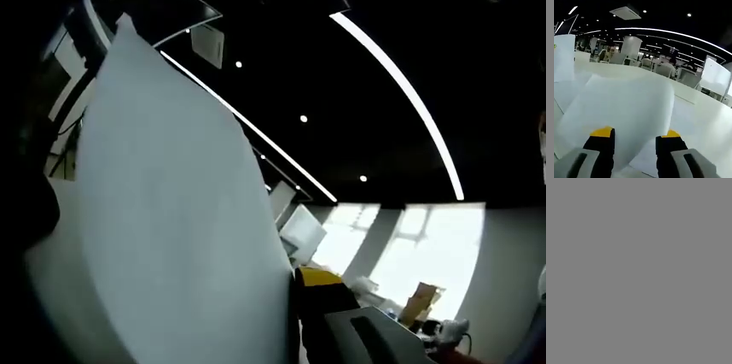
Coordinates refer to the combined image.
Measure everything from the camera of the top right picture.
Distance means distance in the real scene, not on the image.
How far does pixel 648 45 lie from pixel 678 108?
18.066ft

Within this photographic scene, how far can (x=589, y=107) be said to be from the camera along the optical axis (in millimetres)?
144

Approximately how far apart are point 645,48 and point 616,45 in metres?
1.735

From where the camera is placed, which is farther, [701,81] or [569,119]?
[701,81]

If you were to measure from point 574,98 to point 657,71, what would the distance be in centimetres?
246.8

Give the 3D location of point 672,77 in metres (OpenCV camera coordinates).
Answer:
(0.800, -0.317, 2.404)

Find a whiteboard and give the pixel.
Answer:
[715,75]

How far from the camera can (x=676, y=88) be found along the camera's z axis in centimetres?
57.0

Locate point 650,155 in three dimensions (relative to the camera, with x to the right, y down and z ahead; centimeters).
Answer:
(1.1, 8.3, 9.3)

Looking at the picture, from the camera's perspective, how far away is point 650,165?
77mm

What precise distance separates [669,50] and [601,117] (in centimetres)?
313.1

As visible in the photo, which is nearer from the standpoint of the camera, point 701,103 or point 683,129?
point 683,129

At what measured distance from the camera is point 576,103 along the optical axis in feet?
0.460

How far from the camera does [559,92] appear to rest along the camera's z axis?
141 millimetres

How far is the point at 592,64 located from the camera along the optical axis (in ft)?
1.844

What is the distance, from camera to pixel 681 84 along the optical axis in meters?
0.855

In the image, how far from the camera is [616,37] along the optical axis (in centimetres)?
458.6

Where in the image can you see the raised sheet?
(554,62)

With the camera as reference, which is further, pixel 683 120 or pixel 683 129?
pixel 683 120

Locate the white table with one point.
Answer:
[713, 121]
